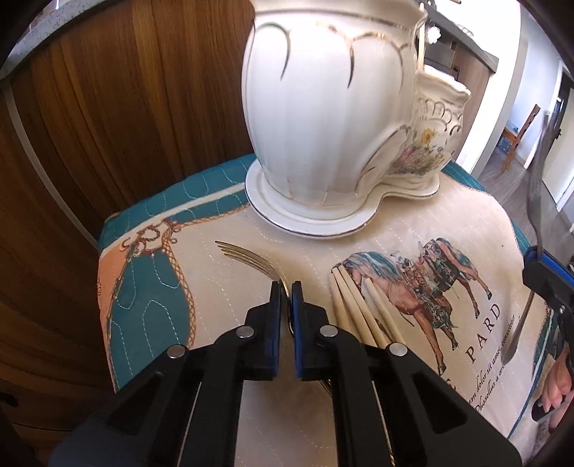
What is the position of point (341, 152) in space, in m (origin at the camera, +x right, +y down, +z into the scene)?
(0.025, -0.035, 0.087)

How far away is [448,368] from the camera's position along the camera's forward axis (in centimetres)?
9.5

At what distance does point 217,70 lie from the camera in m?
0.267

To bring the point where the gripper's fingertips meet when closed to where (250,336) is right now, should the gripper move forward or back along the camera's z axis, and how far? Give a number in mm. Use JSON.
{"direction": "back", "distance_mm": 55}

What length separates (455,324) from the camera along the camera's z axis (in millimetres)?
113

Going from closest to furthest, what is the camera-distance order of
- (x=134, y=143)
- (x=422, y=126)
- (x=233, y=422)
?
(x=233, y=422) < (x=422, y=126) < (x=134, y=143)

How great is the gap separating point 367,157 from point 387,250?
0.280ft

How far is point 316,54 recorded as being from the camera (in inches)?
2.26

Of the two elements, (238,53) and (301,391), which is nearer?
(301,391)

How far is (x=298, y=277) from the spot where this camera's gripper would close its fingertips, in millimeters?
14

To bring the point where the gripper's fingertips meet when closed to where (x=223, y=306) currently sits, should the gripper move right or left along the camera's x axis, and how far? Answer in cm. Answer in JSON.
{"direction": "left", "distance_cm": 3.6}

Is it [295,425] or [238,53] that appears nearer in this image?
[295,425]

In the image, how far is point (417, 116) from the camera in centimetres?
9.5

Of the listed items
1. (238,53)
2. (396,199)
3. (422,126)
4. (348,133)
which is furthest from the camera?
(238,53)

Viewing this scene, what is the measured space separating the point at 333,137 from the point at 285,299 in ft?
0.291

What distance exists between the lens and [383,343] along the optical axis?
0.353ft

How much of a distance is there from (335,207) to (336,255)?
3.6cm

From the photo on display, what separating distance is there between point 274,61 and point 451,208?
21.2 centimetres

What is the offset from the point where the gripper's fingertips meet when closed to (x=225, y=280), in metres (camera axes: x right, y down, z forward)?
(-0.036, -0.007, 0.002)

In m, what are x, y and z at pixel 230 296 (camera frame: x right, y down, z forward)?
(-0.032, 0.037, 0.127)

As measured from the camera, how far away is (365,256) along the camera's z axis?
14.7 cm

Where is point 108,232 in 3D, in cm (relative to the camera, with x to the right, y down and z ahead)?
(-16.1, -0.3, 15.5)

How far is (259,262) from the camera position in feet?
0.462

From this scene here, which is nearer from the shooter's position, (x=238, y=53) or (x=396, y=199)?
(x=396, y=199)

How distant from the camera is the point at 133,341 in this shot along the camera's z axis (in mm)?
101

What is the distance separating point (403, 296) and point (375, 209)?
2.49 inches

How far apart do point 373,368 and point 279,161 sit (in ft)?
0.324
